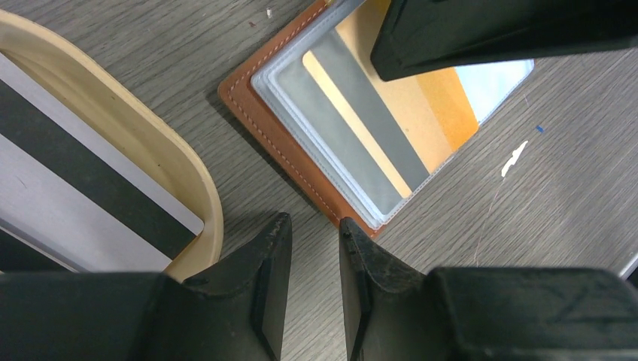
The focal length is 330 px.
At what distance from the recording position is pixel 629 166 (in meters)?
0.246

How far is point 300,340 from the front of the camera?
0.165m

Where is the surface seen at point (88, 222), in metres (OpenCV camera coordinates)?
(-0.079, 0.014, 0.111)

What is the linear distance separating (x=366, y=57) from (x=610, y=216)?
247mm

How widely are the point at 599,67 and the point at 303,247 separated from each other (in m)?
0.231

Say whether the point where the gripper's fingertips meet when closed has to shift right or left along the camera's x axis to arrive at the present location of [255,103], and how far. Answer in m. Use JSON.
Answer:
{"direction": "left", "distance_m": 0.023}

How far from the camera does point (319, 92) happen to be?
0.132m

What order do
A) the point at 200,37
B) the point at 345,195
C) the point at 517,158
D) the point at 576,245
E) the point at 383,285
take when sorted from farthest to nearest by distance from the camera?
the point at 576,245 > the point at 517,158 > the point at 345,195 > the point at 200,37 > the point at 383,285

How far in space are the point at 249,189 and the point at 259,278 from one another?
7.1 centimetres

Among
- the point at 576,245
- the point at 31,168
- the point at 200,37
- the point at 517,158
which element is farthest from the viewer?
the point at 576,245

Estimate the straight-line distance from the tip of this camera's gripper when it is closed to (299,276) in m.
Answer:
0.031

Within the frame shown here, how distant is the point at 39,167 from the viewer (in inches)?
4.07

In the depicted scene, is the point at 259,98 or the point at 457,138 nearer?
the point at 259,98

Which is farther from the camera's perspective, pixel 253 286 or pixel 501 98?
pixel 501 98

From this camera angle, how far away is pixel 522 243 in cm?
21.6

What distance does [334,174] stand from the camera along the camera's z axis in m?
0.143

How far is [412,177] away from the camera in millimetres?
156

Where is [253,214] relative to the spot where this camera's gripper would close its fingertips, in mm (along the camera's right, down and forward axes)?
(-27, -3, -3)

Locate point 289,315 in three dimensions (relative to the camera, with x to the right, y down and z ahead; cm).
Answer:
(-1.5, 6.6, 16.1)

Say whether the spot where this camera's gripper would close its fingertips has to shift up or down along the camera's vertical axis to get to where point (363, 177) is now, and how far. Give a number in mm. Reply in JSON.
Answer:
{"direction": "up", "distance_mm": 20}

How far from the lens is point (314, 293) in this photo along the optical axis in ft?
0.537

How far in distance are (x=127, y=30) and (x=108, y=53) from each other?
11 millimetres

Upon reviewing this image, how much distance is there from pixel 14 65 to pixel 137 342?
113 mm

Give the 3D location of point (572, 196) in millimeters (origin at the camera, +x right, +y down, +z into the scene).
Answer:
(179, 10, 227)

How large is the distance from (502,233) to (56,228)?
23.0cm

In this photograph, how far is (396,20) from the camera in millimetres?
104
